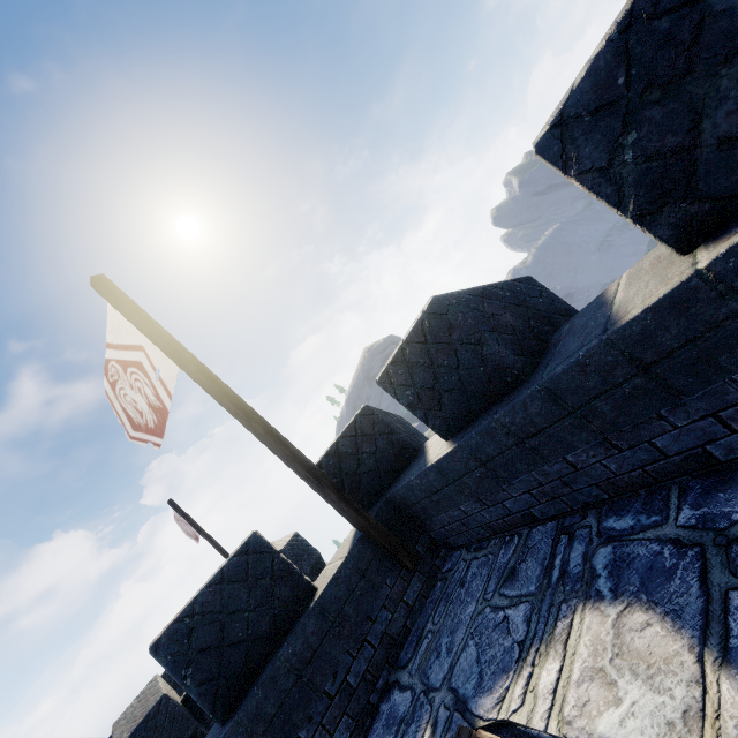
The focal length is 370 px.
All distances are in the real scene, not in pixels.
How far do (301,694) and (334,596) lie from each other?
82cm

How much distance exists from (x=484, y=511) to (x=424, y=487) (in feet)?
2.16

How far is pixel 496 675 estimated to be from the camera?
98.2 inches

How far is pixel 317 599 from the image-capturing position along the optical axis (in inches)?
151

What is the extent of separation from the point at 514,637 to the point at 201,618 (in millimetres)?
2952

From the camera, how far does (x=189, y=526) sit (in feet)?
46.3

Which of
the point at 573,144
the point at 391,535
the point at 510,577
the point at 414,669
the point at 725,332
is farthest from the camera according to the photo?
the point at 391,535

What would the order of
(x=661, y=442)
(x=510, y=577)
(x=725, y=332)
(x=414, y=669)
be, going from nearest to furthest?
(x=725, y=332) → (x=661, y=442) → (x=510, y=577) → (x=414, y=669)

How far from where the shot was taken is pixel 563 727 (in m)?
1.87

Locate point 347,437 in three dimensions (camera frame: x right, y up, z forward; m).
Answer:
(-0.29, -0.94, 5.07)

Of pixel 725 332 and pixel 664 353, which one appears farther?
pixel 664 353

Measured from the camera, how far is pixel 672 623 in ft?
5.81

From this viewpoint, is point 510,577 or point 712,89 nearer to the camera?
point 712,89

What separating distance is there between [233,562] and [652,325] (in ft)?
14.1

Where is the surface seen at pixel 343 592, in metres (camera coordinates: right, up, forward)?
(-0.28, -2.39, 3.95)

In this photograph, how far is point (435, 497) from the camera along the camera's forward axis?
4023mm

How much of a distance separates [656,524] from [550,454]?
72 centimetres

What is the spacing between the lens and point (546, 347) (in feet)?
9.95

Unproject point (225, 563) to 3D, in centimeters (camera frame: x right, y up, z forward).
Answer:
(-155, -210, 399)

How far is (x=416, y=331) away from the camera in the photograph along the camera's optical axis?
3199mm

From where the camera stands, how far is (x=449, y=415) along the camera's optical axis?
11.7 ft

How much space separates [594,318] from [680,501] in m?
1.22

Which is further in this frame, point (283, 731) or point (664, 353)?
point (283, 731)
